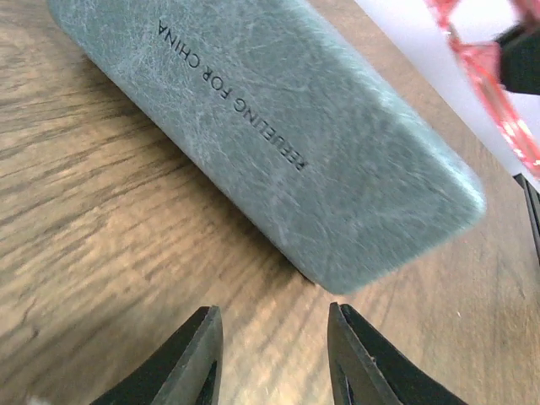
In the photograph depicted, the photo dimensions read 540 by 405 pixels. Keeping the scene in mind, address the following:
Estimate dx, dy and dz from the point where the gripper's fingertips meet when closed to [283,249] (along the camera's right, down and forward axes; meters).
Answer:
(0.003, -0.017, 0.036)

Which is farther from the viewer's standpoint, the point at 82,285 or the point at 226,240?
the point at 226,240

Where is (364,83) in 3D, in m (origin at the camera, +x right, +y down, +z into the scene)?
(0.025, -0.034, 0.091)

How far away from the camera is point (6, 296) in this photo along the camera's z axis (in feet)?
0.29

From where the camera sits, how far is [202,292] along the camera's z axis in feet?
0.40

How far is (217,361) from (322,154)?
0.07 metres

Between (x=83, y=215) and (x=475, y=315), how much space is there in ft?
0.82

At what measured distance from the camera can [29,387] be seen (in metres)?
0.08

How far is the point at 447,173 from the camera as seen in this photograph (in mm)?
93

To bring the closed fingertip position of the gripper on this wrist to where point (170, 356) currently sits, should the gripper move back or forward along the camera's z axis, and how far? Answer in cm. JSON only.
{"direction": "back", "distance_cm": 3.2}

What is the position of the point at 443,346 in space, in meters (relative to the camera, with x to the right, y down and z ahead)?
(0.099, 0.082, 0.191)

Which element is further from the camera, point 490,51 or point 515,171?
point 515,171

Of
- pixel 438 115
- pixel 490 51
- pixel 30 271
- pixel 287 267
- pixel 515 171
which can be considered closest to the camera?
pixel 30 271

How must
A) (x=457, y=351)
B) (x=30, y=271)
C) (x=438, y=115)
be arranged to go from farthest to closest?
(x=438, y=115) → (x=457, y=351) → (x=30, y=271)

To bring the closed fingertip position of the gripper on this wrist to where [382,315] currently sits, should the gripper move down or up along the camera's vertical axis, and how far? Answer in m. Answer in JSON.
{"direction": "down", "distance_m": 0.024}

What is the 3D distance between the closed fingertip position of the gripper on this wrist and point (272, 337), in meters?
0.04

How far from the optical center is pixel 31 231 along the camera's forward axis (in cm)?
10.1

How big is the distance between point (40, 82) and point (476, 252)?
1.080ft

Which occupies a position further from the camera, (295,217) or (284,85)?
(295,217)

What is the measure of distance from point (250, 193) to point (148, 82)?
0.06 metres

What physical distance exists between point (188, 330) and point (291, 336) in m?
0.07

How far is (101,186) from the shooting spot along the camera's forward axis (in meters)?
0.12

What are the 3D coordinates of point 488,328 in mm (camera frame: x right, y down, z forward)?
(153, 88, 232)

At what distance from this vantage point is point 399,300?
190 mm

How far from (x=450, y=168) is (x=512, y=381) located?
20.6 cm

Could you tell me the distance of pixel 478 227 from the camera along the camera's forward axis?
1.071ft

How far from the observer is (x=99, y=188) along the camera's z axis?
0.12 metres
